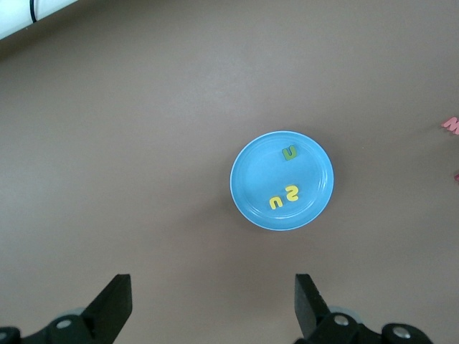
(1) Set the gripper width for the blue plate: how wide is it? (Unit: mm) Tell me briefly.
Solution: 196mm
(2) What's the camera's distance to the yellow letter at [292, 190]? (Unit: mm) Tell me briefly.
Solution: That's 549mm.
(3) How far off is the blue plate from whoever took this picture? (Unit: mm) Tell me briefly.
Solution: 550mm or so.
